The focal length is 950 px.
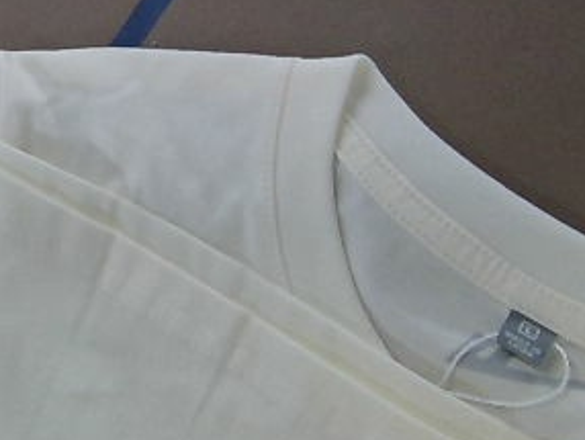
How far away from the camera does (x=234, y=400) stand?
315 mm

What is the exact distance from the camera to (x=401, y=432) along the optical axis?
300 millimetres

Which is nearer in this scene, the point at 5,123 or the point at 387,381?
the point at 387,381

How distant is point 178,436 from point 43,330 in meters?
0.061

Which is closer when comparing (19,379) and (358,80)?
(358,80)

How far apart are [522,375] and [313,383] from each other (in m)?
0.062

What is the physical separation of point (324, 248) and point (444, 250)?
3.7 cm

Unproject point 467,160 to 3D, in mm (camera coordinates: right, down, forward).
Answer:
(52, -18, 296)

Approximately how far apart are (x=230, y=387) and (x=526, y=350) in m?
0.093

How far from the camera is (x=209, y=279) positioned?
31.7 cm

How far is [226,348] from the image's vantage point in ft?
1.034

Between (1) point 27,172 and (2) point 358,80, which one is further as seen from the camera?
(1) point 27,172

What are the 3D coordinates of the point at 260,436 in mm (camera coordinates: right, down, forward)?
(-11, 69, 312)

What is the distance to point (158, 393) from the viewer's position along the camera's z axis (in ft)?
1.056

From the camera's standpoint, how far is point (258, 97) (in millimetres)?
313

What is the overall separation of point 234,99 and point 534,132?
9.4 centimetres

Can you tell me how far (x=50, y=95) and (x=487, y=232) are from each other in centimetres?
15.1

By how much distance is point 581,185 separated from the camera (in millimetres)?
290

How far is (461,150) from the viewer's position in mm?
298

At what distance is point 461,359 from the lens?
0.971ft

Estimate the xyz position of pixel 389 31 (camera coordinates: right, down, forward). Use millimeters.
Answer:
(31, -60, 304)
